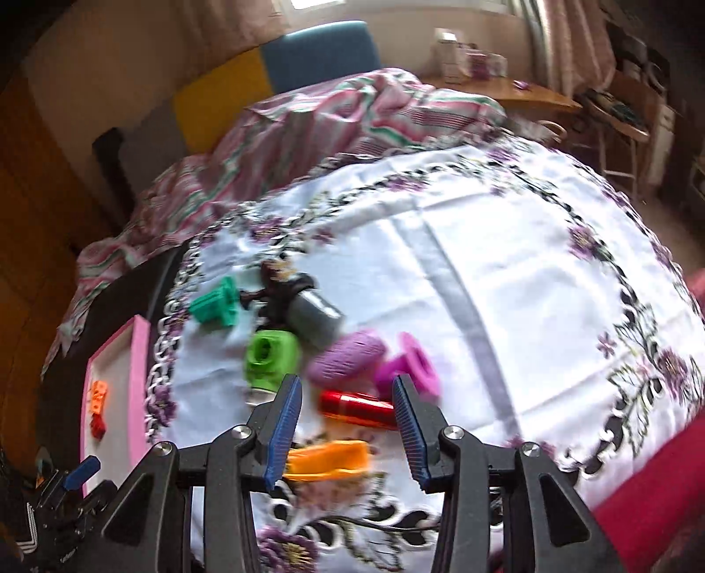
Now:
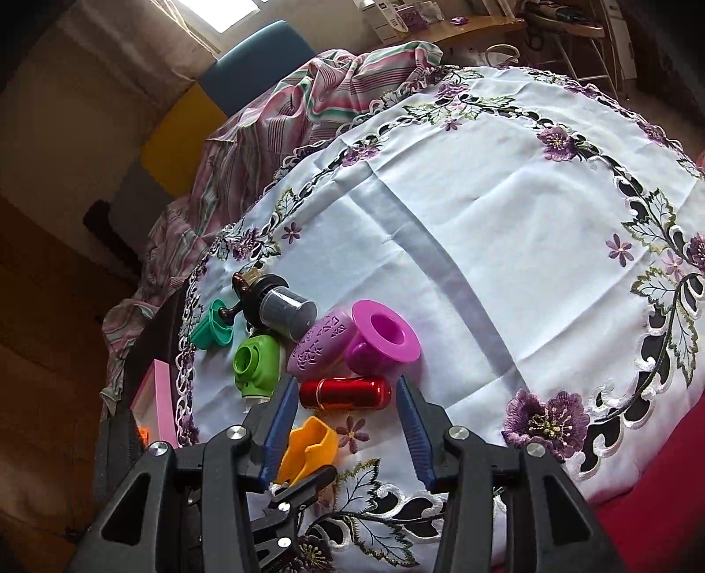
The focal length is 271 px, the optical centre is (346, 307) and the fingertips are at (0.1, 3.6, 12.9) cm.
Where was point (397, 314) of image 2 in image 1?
[426, 351]
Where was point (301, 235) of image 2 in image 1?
[334, 242]
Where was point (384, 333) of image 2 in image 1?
[418, 367]
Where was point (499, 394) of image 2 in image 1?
[497, 434]
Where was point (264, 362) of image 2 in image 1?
[284, 359]
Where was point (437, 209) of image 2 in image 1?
[471, 265]
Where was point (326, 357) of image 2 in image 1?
[354, 372]
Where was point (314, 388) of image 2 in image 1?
[337, 399]
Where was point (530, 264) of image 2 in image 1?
[539, 338]
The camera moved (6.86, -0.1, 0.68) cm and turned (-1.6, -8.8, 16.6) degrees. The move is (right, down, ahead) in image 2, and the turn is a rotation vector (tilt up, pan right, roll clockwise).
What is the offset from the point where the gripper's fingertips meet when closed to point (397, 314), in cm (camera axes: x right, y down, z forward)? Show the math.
In image 1: (426, 351)
Lens distortion: small
Without the rotation = (426, 351) rotated by (1.6, 8.8, -16.6) degrees = (482, 314)
Disparity in x = 482 − 397 = 85 px
Pixels from centre = 482 − 346 = 136 px
Depth = (focal length × move right − pixels from centre × move ahead) ÷ disparity = (271 × 6.86 − 136 × 0.68) ÷ 85 = (1859.06 − 92.48) ÷ 85 = 1766.58 ÷ 85 = 20.8 cm
Right of the camera = (x − centre x) × depth ÷ focal length = (397 − 346) × 20.8 ÷ 271 = 3.9 cm
Down from the camera = (y − centre y) × depth ÷ focal length = (314 − 307) × 20.8 ÷ 271 = 0.5 cm
From the fingertips = (right, down, depth) − fingertips = (3.9, 0.5, 20.8) − (0.1, 3.6, 12.9) = (3.8, -3.1, 7.9) cm
Is that point where the fingertips would close? no
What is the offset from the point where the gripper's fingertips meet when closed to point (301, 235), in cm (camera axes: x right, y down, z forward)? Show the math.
In image 1: (334, 242)
Lens distortion: small
Without the rotation = (334, 242) rotated by (1.6, 8.8, -16.6) degrees = (356, 234)
Disparity in x = 356 − 301 = 55 px
Pixels from centre = 356 − 346 = 10 px
Depth = (focal length × move right − pixels from centre × move ahead) ÷ disparity = (271 × 6.86 − 10 × 0.68) ÷ 55 = (1859.06 − 6.8) ÷ 55 = 1852.26 ÷ 55 = 33.7 cm
Right of the camera ≈ -5.8 cm
Down from the camera ≈ -9.3 cm
From the fingertips = (right, down, depth) − fingertips = (-5.8, -9.3, 33.7) − (0.1, 3.6, 12.9) = (-5.9, -12.9, 20.8) cm
Is that point where the fingertips would close? no
